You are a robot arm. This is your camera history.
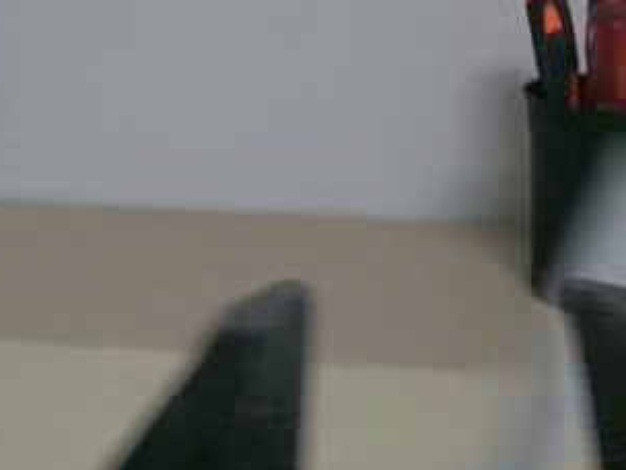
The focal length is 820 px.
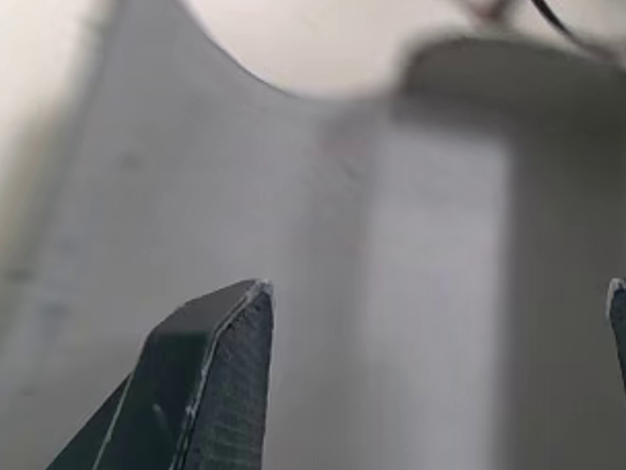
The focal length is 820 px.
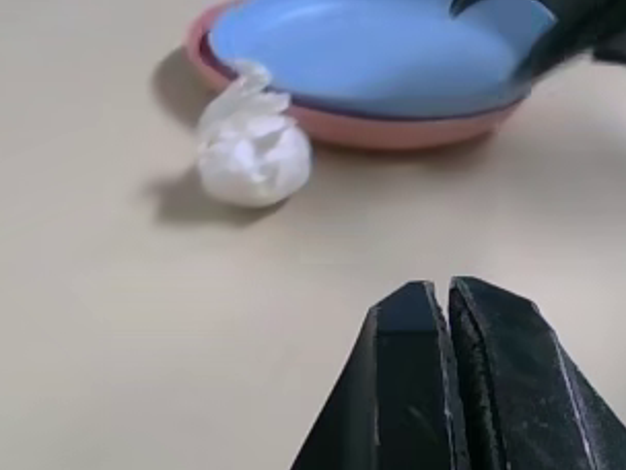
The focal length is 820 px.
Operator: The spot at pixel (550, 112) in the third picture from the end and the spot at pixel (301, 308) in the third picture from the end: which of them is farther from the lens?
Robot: the spot at pixel (550, 112) in the third picture from the end
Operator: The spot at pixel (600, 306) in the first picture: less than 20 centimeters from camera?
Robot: yep
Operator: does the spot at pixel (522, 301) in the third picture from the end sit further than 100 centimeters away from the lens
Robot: nope
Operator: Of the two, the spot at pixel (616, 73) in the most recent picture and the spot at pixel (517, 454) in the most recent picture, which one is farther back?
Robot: the spot at pixel (616, 73) in the most recent picture
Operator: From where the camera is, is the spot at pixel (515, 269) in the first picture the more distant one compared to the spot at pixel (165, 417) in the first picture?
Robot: yep
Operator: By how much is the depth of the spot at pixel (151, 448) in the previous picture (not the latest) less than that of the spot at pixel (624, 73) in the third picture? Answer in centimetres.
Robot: 45.6 centimeters
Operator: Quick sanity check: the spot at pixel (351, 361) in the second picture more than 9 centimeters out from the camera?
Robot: yep
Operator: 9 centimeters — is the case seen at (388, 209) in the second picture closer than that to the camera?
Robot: nope
